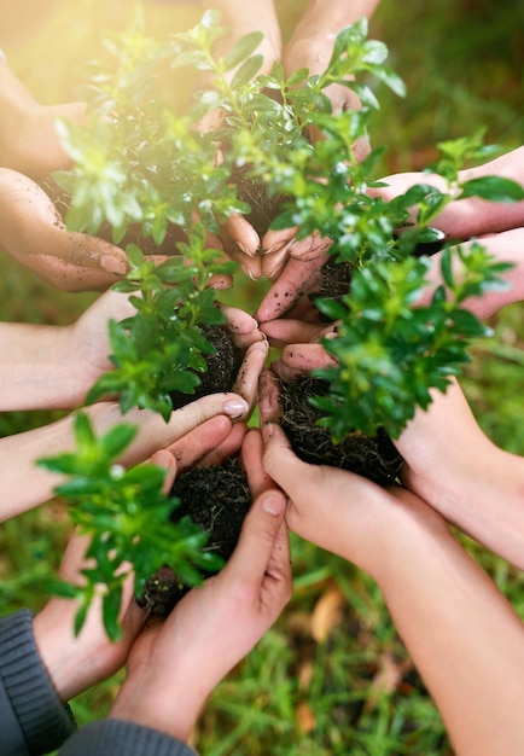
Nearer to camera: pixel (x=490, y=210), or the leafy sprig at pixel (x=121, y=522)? The leafy sprig at pixel (x=121, y=522)
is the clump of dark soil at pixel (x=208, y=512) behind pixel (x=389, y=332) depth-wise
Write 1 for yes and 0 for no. 1
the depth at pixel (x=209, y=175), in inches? About 22.6 in
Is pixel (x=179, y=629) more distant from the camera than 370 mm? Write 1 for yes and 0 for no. 1
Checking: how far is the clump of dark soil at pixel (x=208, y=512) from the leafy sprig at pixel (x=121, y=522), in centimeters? About 17.1 cm
